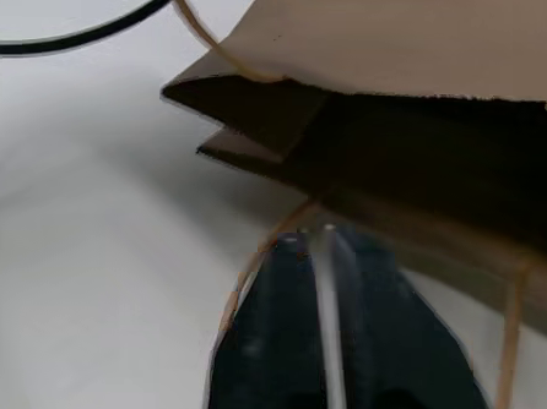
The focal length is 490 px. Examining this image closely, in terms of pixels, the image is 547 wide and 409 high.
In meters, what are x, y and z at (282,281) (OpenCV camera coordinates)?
(0.001, 0.012, 0.076)

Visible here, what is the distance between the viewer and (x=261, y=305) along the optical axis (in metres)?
0.07

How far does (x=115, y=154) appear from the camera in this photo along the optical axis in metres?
0.26

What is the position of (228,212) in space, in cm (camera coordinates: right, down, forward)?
(-2.0, 0.3, 21.6)

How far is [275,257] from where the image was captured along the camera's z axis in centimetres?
8.1

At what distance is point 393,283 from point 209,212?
151mm

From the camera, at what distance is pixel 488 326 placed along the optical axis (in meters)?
0.16

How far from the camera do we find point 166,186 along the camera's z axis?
234 millimetres

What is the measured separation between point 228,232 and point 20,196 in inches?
4.67

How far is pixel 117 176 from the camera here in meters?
0.24

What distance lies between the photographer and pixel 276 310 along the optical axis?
71 millimetres

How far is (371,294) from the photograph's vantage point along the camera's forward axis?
0.07 meters

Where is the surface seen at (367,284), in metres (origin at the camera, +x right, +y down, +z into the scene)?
(0.014, 0.012, 0.074)

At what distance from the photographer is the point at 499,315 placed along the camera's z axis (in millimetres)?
163
